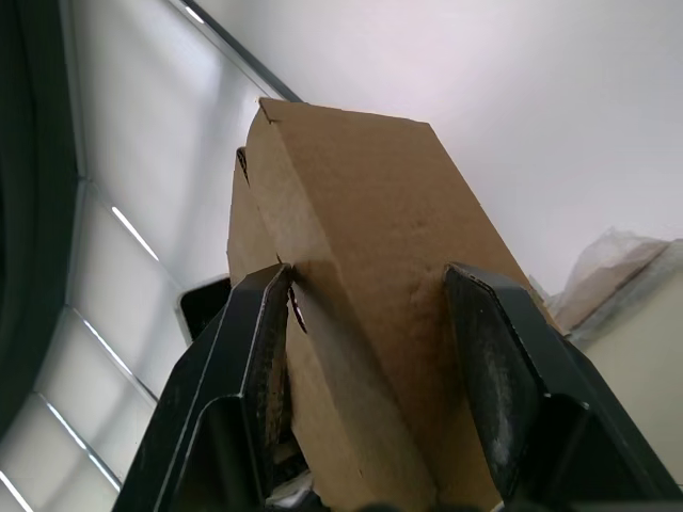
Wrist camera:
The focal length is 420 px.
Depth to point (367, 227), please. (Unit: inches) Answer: 3.8 in
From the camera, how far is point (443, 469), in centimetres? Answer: 7.7 cm
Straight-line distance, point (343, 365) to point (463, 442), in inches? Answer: 1.3 in
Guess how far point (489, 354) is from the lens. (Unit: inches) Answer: 2.9 in
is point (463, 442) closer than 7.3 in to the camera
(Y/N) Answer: Y
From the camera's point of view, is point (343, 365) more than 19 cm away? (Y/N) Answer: N
